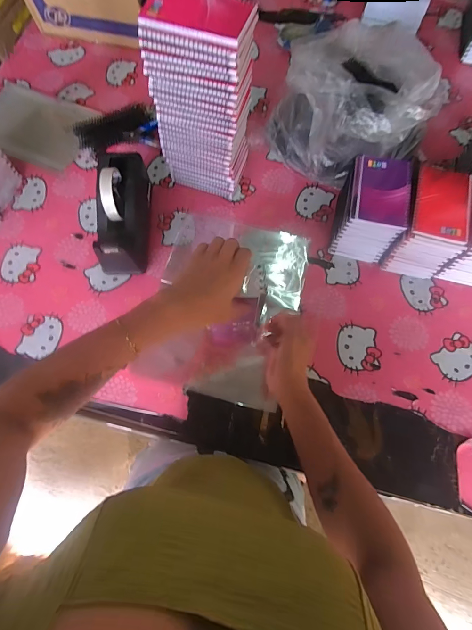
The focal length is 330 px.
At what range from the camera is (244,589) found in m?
0.207

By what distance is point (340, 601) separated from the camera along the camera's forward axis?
8.45 inches

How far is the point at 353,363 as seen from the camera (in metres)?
0.563

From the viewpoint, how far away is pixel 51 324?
583 mm

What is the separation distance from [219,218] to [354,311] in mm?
316

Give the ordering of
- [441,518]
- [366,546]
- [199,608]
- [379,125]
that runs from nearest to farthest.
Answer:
[199,608]
[366,546]
[379,125]
[441,518]

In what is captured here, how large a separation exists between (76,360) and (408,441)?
19.92 inches

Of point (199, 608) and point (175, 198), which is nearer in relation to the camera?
point (199, 608)

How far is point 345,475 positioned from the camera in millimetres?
397

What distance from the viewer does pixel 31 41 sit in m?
0.827

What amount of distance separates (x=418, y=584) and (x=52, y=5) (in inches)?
49.54

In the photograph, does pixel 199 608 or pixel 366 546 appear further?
pixel 366 546

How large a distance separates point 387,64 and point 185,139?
0.355m

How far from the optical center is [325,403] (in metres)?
0.548

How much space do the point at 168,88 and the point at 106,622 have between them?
22.62 inches

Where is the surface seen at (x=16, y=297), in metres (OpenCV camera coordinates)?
(-0.404, -0.032, 0.602)

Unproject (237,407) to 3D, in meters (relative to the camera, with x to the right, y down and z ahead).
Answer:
(0.003, 0.151, 0.537)

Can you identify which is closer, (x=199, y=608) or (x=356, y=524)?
(x=199, y=608)

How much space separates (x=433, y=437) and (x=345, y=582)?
381mm

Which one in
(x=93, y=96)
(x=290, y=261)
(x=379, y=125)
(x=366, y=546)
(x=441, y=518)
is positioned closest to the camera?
(x=366, y=546)

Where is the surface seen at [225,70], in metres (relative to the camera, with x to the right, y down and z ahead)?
(-0.013, -0.315, 0.422)

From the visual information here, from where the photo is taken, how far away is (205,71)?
0.437 metres

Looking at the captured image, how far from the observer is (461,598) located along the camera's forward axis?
48.61 inches
